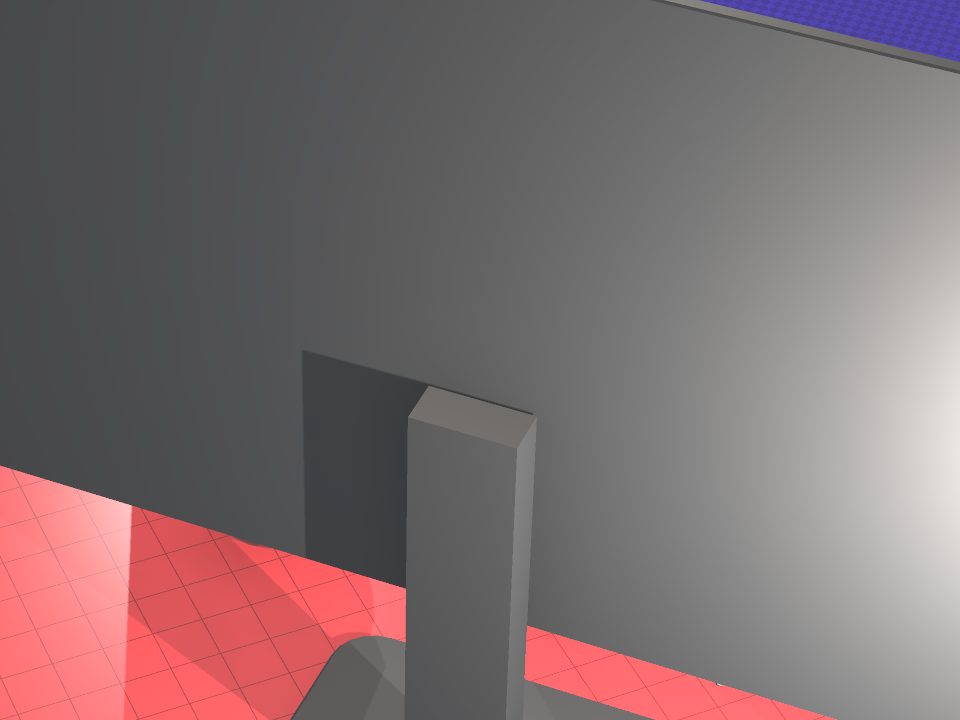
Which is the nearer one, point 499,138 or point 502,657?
point 499,138

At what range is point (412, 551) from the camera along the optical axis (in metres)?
1.45

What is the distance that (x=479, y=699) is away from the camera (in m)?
1.50

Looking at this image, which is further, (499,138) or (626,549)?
(626,549)

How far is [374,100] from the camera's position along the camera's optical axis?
4.363 ft

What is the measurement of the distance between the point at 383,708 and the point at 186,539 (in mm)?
185

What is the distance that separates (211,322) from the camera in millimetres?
1452

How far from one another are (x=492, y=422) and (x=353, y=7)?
0.21 meters

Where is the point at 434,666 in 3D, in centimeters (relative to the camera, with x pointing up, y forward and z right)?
(-15.3, 149.6, -2.3)

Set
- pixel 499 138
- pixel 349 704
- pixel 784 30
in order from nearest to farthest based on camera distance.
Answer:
pixel 784 30 → pixel 499 138 → pixel 349 704

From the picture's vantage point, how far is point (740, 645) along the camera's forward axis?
1.44 m

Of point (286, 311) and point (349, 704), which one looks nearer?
point (286, 311)

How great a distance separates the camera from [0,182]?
1.45 metres

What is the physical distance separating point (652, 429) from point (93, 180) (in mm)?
292

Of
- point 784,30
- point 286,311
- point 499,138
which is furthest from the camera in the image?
point 286,311

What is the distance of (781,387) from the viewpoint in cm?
133.7

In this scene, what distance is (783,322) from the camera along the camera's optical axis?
1315 millimetres

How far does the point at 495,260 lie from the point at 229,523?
10.06 inches

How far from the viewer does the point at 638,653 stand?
1473 mm

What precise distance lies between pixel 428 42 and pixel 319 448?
25.8 centimetres

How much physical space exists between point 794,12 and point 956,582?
240.7 centimetres

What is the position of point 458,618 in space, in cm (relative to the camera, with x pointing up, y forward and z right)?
(-12.7, 146.9, -1.1)

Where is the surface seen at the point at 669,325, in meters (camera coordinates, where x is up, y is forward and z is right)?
(0.015, 1.341, 0.085)
